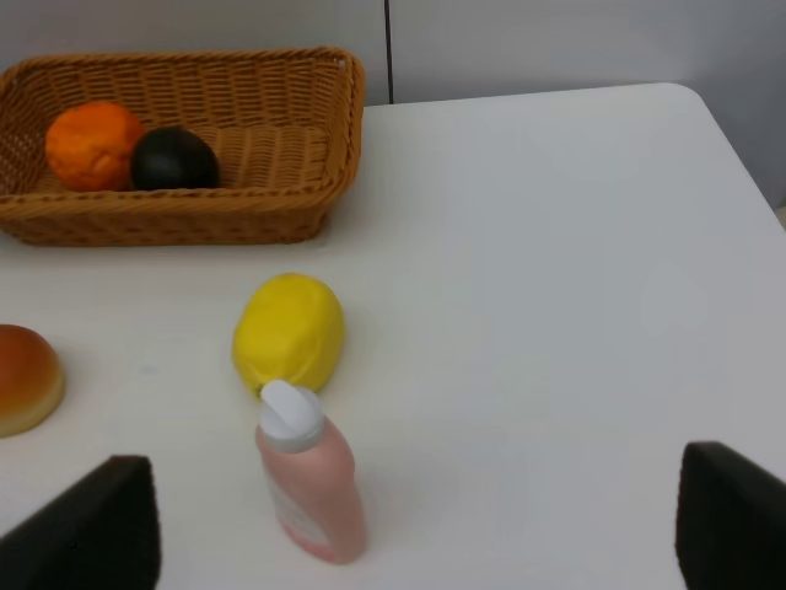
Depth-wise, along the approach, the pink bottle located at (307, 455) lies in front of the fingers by eighteen centimetres.
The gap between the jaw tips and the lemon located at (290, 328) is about thirty-three centimetres.
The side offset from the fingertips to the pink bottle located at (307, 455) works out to four centimetres left.
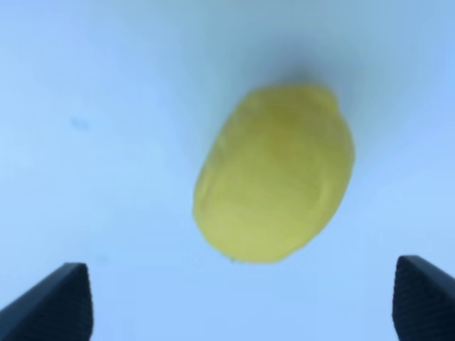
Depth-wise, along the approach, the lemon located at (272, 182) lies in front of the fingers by seven centimetres.
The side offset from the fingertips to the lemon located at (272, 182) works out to two centimetres right.
